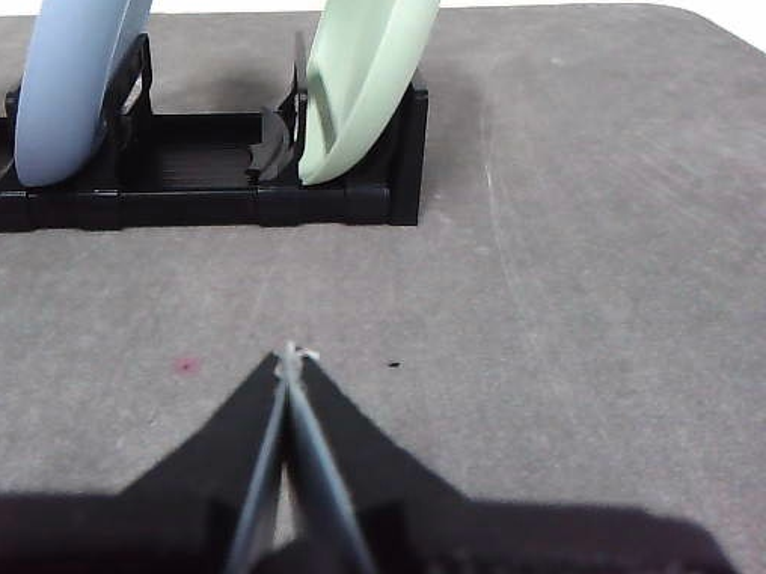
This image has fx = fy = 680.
The rack seen at <103, 177>: nearer than 30 inches to the end effector's fingertips?
Yes
